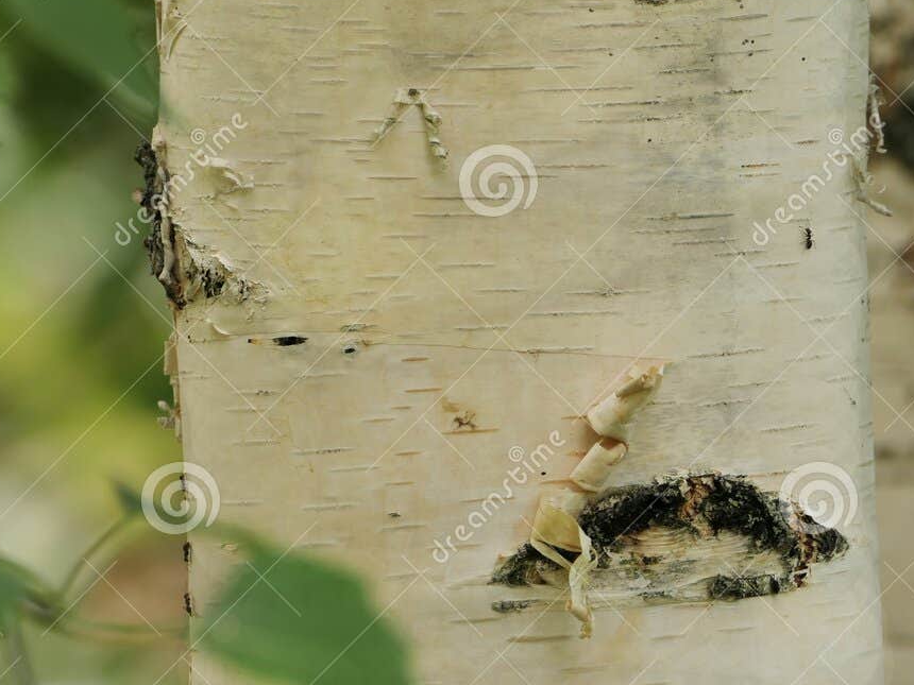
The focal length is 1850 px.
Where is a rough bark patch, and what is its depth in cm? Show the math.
Position in the image: (691, 529)
Edges: (501, 563), (841, 532)
Size in pixels = sqrt((841 - 501)**2 + (563 - 532)**2) = 341 px
True size ~ 7.8 cm
Depth = focal length * true size / size in pixels = 1850 * 7.8 / 341 = 42.3 cm
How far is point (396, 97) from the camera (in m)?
0.416
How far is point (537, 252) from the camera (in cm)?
41.6
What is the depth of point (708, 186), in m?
0.421
